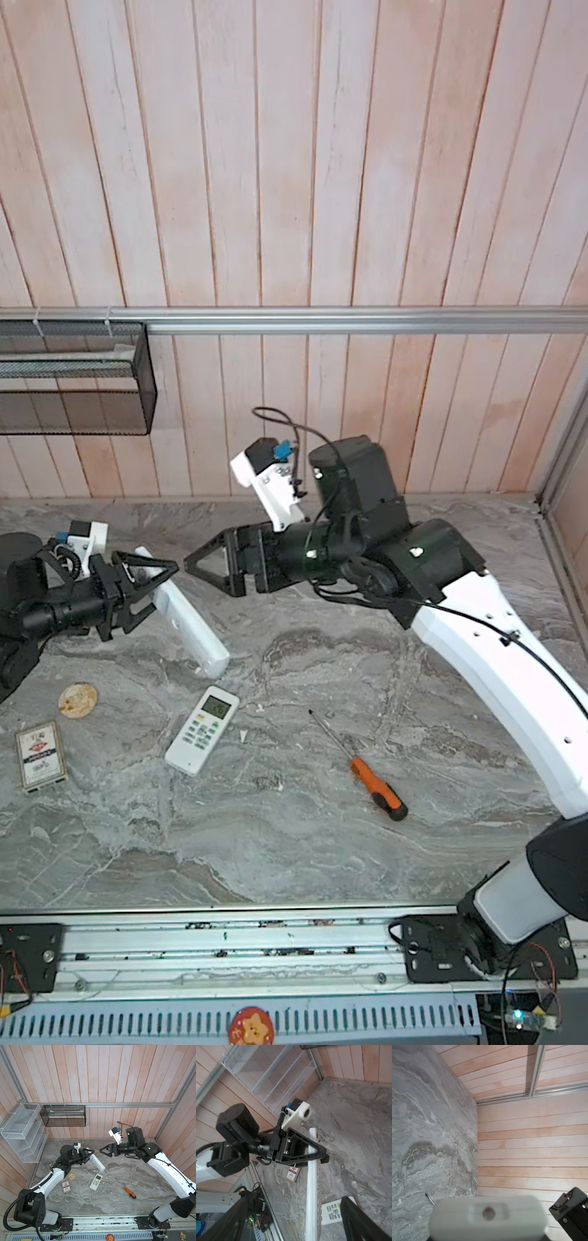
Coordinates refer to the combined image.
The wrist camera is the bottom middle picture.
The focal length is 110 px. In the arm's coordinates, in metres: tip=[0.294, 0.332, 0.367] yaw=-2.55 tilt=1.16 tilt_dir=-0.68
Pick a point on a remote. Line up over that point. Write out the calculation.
Remote: at (331, 1212)
Where the gripper would land: (356, 1215)
Error right in the image ≈ -0.069 m
Error up in the image ≈ 0.010 m
Image right, in the arm's axes = (cos(yaw), sin(yaw)) = (cos(-2.55), sin(-2.55)) = (-0.830, -0.558)
Image up, in the arm's axes = (-sin(yaw), cos(yaw)) = (0.558, -0.830)
Move = error right * image right + error up * image up = -0.069 * (-0.830, -0.558) + 0.010 * (0.558, -0.830) = (0.063, 0.030) m
Target = tip + move = (0.294, 0.332) + (0.063, 0.030) = (0.357, 0.362) m
Length of the move = sqrt(0.063^2 + 0.030^2) = 0.070 m
Lined up to begin with (within 0.02 m)? 0.070 >= 0.02, so no
